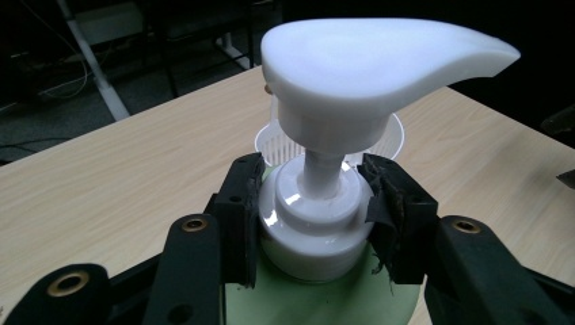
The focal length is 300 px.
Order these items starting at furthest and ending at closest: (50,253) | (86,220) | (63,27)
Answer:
(63,27) > (86,220) > (50,253)

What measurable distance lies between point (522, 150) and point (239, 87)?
466 mm

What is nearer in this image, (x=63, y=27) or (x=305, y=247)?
(x=305, y=247)

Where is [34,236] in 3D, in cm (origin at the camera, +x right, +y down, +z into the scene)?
(-28.5, 8.3, 32.9)

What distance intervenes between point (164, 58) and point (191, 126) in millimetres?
920

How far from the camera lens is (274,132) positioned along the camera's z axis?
0.317m

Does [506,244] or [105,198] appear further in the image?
[105,198]

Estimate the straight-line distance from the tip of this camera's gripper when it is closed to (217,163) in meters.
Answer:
0.313

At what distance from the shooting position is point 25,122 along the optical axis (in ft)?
4.579

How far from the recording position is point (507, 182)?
39.4cm

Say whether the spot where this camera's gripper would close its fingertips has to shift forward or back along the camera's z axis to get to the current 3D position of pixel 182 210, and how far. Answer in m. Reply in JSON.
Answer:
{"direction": "forward", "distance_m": 0.242}

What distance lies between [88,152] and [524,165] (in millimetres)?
622

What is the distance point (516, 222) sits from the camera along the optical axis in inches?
13.84

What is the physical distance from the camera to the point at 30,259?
31.1 cm

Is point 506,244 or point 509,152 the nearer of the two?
point 506,244

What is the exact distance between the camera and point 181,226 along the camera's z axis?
6.9 centimetres

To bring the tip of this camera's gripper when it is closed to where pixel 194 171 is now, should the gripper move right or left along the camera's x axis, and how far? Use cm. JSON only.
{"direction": "left", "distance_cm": 13.5}

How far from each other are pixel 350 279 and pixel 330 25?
2.85 inches

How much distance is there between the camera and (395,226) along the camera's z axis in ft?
0.260

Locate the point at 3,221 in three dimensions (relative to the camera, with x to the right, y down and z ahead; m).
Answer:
(-0.331, 0.069, 0.341)

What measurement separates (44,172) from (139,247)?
195 mm

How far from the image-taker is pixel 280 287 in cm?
9.0

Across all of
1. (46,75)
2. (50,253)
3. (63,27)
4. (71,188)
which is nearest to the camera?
(50,253)

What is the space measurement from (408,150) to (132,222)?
380mm

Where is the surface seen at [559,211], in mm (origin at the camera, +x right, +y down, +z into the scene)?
(338, 61, 364)

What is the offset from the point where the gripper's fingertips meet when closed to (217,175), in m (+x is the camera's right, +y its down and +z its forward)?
(-0.103, 0.009, 0.280)

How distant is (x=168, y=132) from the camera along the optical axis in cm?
45.0
